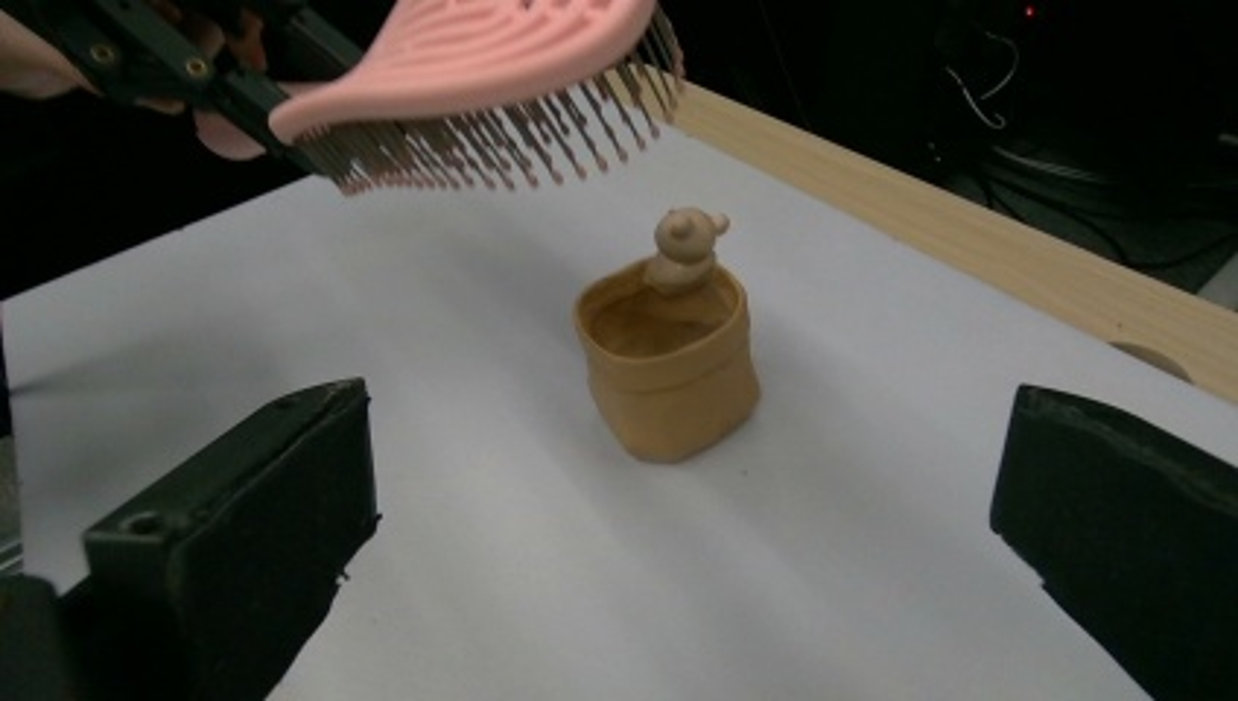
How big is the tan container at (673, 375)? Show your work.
True size: about 8.0 cm
Edge pixels: (658, 293), (681, 458)
Apparent size = sqrt((681 - 658)^2 + (458 - 293)^2) = 167 px
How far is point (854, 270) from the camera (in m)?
0.396
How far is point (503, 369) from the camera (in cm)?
37.2
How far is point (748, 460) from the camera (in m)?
0.311
